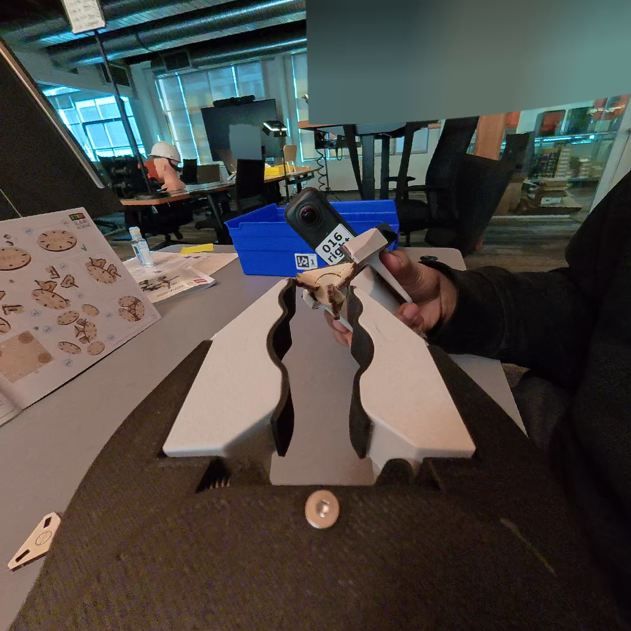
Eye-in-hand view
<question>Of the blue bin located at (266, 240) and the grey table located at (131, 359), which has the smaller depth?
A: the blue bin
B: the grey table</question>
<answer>B: the grey table</answer>
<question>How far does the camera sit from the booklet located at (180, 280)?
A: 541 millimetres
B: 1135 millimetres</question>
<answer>A: 541 millimetres</answer>
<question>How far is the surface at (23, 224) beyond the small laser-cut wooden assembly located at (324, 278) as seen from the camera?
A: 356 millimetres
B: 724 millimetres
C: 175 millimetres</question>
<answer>C: 175 millimetres</answer>
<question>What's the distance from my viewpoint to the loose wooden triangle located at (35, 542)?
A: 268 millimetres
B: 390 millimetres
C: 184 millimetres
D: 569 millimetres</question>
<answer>C: 184 millimetres</answer>
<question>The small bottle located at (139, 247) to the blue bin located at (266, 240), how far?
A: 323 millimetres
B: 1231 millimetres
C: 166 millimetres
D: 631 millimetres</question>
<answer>A: 323 millimetres</answer>
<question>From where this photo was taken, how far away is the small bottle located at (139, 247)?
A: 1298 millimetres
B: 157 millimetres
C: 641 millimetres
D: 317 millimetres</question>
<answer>C: 641 millimetres</answer>
